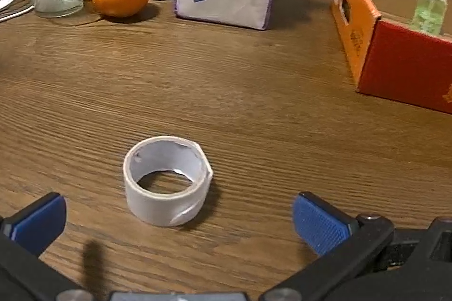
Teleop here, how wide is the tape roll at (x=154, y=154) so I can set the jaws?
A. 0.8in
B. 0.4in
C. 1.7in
C
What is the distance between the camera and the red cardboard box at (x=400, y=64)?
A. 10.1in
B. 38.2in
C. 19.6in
A
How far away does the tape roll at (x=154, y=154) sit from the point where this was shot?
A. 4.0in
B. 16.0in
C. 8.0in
C
